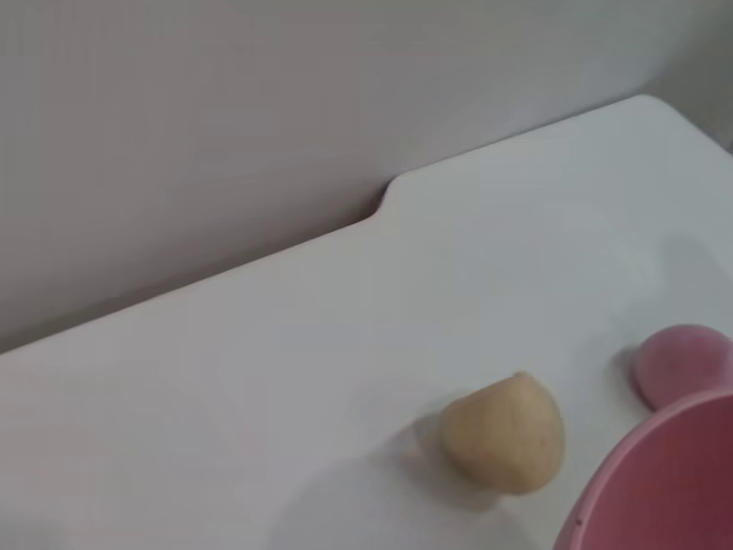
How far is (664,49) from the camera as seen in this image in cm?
71.2

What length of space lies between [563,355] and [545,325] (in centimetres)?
2.3

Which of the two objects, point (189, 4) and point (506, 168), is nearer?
point (189, 4)

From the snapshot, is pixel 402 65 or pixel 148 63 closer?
pixel 148 63

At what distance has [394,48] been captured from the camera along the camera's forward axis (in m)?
0.40

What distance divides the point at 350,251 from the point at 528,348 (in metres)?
0.12

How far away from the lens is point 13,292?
0.34 m

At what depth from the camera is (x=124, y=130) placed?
1.030 feet

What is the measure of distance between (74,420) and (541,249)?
12.80 inches

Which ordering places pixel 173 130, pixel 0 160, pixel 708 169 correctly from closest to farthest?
pixel 0 160 → pixel 173 130 → pixel 708 169

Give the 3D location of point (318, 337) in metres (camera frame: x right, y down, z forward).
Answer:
(-0.025, 0.033, 0.399)

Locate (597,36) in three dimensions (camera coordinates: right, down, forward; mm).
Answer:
(173, -179, 583)

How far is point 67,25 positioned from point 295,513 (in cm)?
21.2

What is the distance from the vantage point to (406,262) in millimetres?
465

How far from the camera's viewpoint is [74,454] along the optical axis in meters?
0.31

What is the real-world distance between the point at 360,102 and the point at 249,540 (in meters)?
0.23

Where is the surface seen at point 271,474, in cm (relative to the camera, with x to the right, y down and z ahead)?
(-4.2, 8.8, 33.7)

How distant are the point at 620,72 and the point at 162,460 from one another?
534 mm

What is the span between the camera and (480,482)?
1.230 ft

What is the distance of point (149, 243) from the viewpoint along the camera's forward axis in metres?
0.38

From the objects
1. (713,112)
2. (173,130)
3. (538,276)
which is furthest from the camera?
(713,112)

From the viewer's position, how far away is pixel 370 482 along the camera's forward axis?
0.35 meters

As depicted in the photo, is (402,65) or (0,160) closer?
(0,160)
